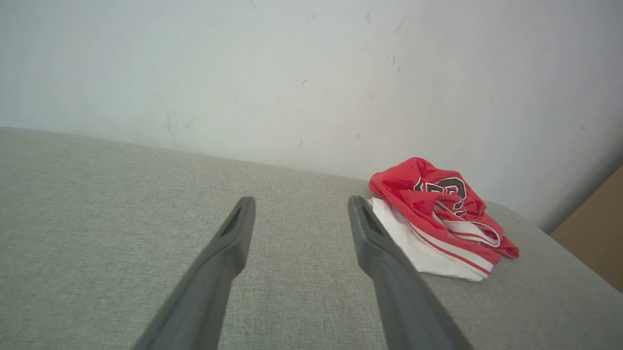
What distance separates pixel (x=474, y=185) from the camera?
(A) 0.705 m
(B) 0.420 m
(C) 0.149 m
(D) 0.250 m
A
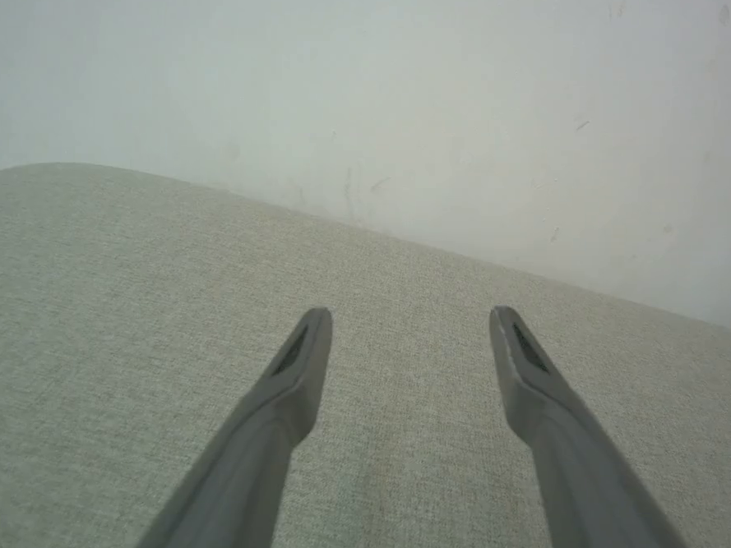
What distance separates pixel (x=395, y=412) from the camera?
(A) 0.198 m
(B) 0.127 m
A
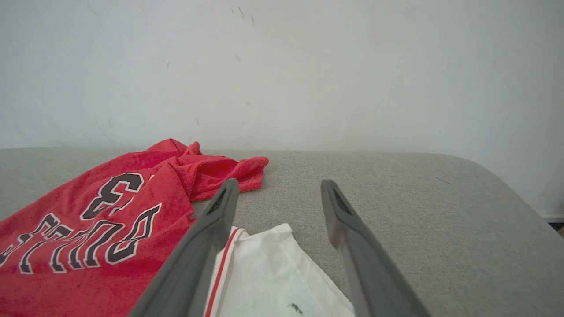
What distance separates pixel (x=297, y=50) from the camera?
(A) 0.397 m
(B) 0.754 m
A
